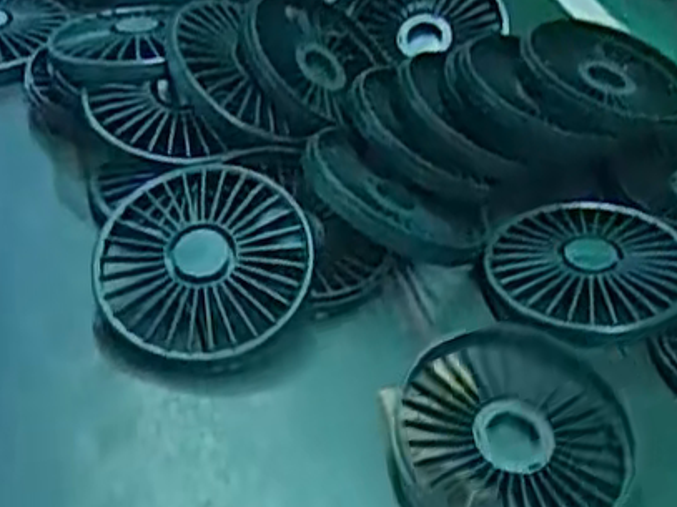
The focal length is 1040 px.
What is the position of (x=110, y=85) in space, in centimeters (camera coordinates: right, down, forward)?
(-10.7, -7.9, 48.7)

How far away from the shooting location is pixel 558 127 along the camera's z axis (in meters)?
0.487

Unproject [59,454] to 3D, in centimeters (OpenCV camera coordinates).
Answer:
(-9.9, 7.2, 36.8)

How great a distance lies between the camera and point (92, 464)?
0.365m

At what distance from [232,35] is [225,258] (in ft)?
0.473

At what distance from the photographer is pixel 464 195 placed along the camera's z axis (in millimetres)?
477

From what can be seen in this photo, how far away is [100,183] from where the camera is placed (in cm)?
48.1

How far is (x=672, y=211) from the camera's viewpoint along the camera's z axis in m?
0.496

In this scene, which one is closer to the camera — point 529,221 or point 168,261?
point 168,261

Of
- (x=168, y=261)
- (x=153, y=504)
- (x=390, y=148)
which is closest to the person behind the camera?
(x=153, y=504)

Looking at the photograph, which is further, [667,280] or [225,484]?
[667,280]

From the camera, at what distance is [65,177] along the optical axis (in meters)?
0.499

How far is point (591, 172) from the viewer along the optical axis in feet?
1.607

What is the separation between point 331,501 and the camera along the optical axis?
1.188 ft

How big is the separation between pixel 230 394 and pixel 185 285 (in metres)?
0.047

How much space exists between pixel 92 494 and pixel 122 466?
0.050 ft

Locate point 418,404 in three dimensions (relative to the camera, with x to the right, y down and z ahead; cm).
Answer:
(2.9, 5.5, 37.9)

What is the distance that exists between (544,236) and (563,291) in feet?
0.116

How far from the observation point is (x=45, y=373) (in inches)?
15.79

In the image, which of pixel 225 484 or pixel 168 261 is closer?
pixel 225 484

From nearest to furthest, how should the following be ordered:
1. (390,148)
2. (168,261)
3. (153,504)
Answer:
(153,504), (168,261), (390,148)

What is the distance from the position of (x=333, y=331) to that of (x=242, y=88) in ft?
0.463

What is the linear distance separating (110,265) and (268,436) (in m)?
0.097
